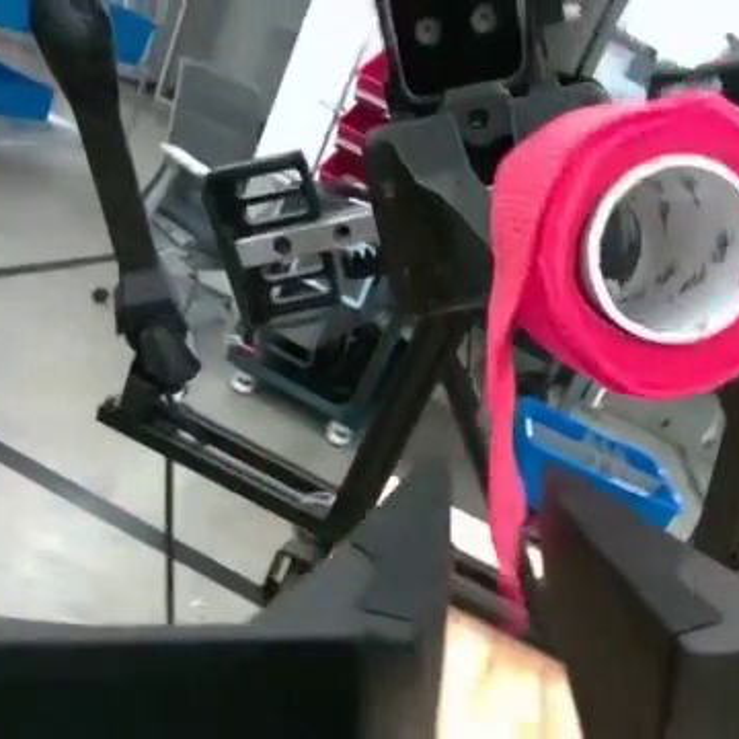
With respect to the gripper tips, the lateral displacement of the roll located at <670, 165> is 2.5cm right.
Along the gripper's pointing direction, the roll located at <670, 165> lies ahead of the fingertips by 0.9cm.
